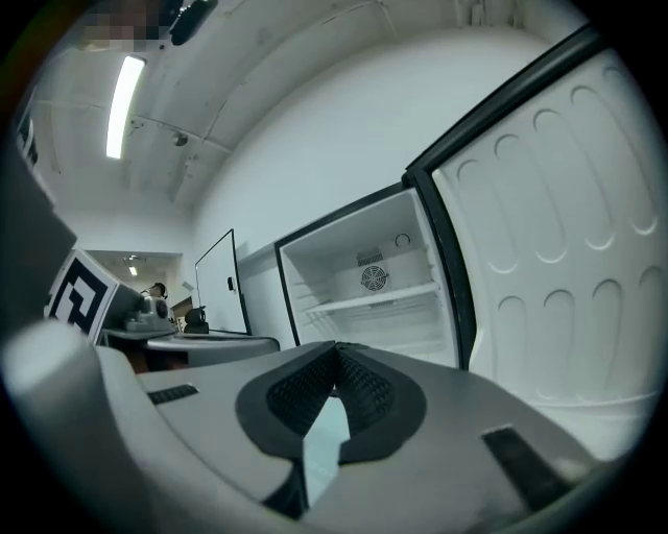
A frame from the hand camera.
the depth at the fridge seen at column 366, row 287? The fridge seen at column 366, row 287 sits about 51.1 cm away.
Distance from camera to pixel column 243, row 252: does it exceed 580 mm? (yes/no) Yes
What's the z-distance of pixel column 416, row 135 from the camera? That's 64.4 cm.
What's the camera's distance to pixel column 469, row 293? Depth: 17.5 cm.
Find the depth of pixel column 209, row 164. Estimated at 168.8 cm.
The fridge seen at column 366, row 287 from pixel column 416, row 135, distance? Looks like 84.3 cm.
